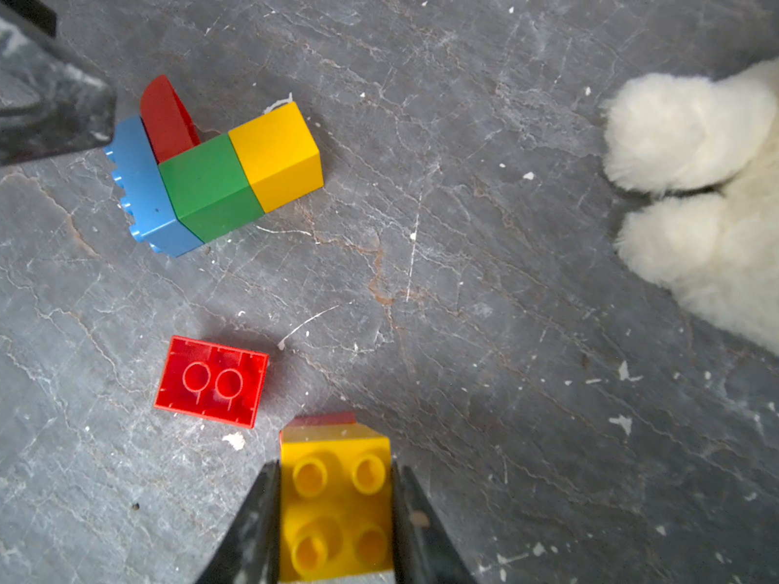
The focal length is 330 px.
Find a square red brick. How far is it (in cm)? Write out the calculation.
Position in the image: (214, 375)
Endpoints: (164, 370), (261, 392)
Size in pixels = √((261 − 164)² + (392 − 370)²) = 99 px
True size ≈ 4.6 cm
Depth = focal length × true size / size in pixels = 330 × 4.6 / 99 = 15.3 cm
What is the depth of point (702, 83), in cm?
14.2
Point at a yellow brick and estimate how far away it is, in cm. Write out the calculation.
Position in the image: (273, 142)
Endpoints: (245, 173), (313, 140)
Size in pixels = √((313 − 245)² + (173 − 140)²) = 76 px
True size ≈ 3.8 cm
Depth = focal length × true size / size in pixels = 330 × 3.8 / 76 = 16.5 cm
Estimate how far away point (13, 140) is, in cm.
7.5
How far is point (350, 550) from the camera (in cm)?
8.6
